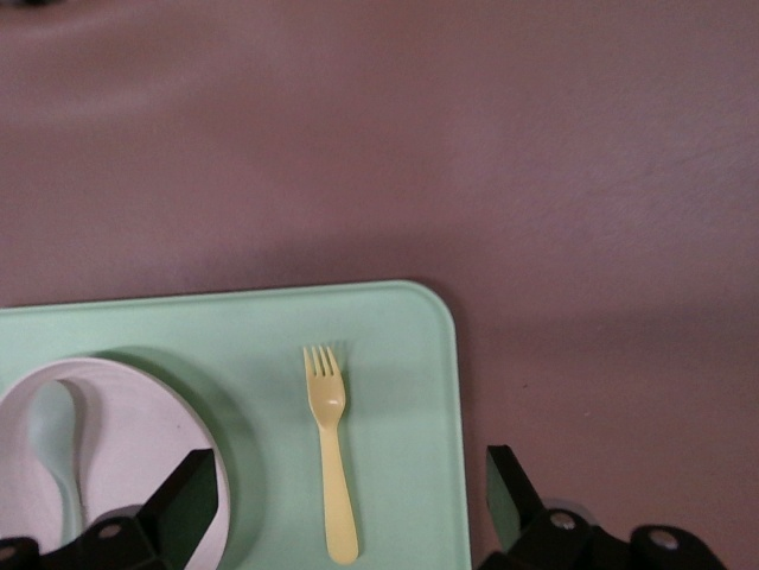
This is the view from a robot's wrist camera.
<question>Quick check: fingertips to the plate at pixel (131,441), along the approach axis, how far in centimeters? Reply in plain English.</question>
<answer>16.7 centimetres in the pointing direction.</answer>
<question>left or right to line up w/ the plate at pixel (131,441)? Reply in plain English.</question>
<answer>I'd say left.</answer>
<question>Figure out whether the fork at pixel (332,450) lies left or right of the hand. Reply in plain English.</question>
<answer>Left.</answer>
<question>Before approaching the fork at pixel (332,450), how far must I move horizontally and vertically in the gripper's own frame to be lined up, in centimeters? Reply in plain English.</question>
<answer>In the gripper's own frame, pointing the fingers straight at the fork at pixel (332,450) calls for a shift of 2.2 centimetres left and 6.9 centimetres down.</answer>
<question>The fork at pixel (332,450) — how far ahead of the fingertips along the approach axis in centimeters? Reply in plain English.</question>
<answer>The fork at pixel (332,450) is 14.2 centimetres ahead.</answer>
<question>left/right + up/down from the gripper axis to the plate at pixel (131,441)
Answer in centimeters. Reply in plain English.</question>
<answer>It's 17.4 centimetres left and 7.4 centimetres down in the gripper's frame.</answer>
